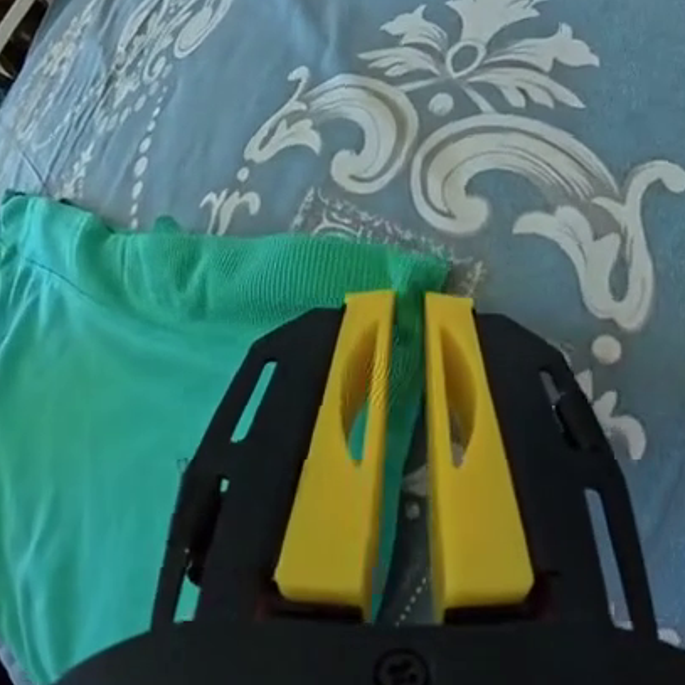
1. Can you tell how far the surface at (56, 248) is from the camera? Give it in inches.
Around 15.7 in.
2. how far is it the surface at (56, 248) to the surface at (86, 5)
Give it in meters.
Looks like 0.638 m.
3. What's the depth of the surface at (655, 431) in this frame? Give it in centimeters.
Approximately 15.2 cm.
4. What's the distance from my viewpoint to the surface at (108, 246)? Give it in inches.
13.8 in or so.
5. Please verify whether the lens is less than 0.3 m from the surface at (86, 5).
No
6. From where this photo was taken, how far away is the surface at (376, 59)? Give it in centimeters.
Approximately 26.0 cm.
